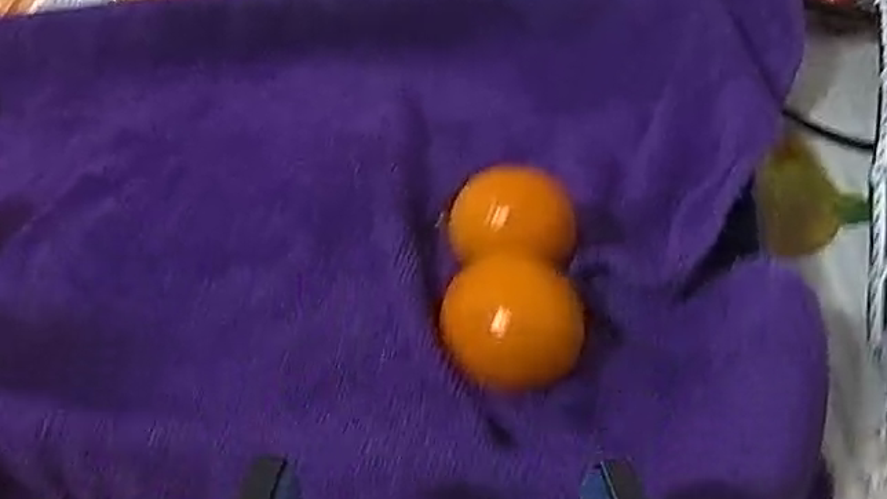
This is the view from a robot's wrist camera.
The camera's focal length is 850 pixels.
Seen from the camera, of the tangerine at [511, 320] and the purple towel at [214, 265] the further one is the purple towel.
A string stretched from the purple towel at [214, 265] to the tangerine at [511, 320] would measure 105 millimeters.
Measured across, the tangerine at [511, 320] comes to 34 millimeters.
